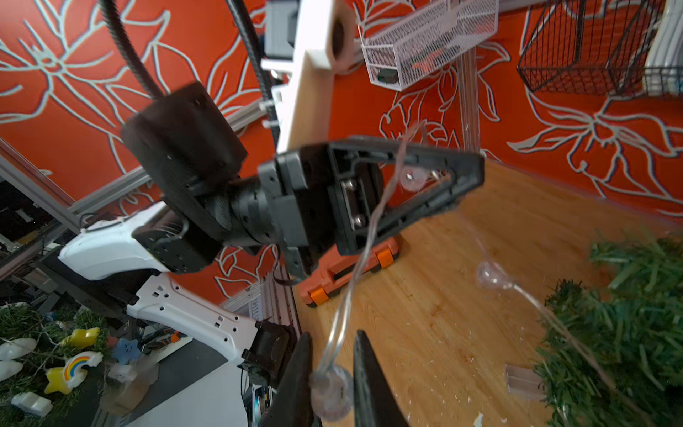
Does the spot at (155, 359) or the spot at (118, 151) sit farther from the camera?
The spot at (155, 359)
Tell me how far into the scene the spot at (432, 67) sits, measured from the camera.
51.4 centimetres
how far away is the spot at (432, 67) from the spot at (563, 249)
43.8 centimetres
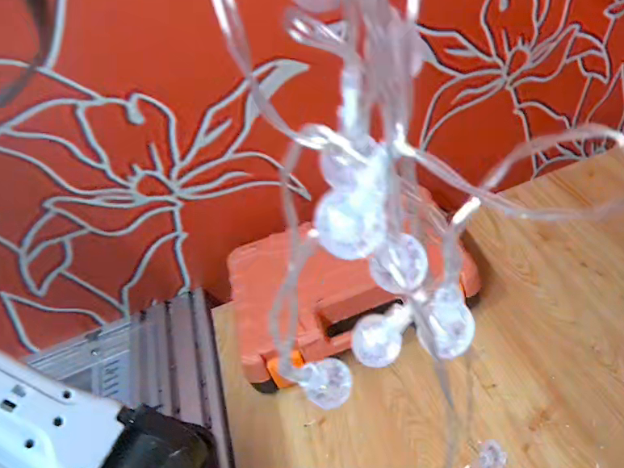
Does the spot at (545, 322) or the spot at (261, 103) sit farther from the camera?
The spot at (261, 103)
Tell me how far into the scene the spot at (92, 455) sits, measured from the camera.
42.6 centimetres
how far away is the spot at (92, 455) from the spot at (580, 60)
72.6 centimetres
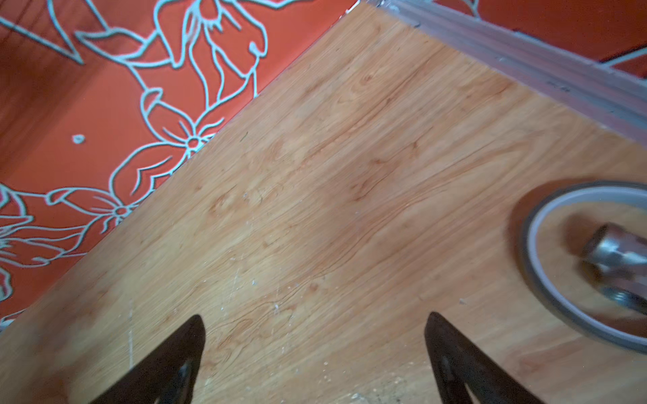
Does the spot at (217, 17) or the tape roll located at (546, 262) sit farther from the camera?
The spot at (217, 17)
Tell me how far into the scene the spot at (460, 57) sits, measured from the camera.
24.9 centimetres
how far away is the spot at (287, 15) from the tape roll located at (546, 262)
45.7 centimetres
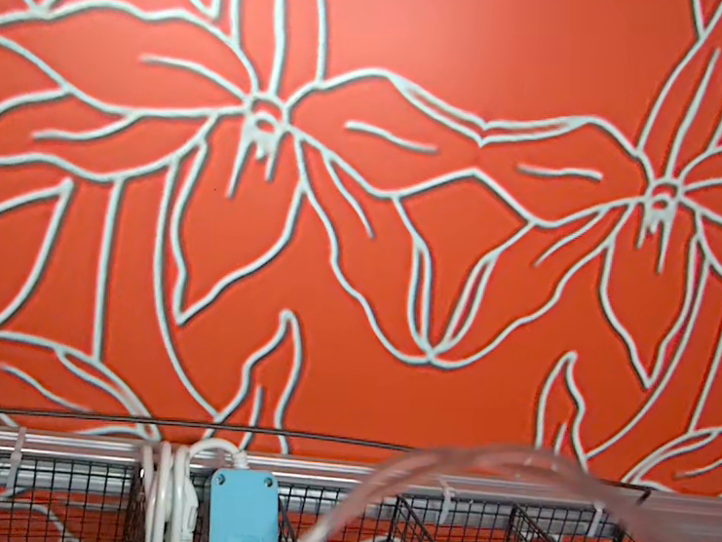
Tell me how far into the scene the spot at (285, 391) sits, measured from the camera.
53.6 centimetres
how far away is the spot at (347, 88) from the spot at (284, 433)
26.1 centimetres
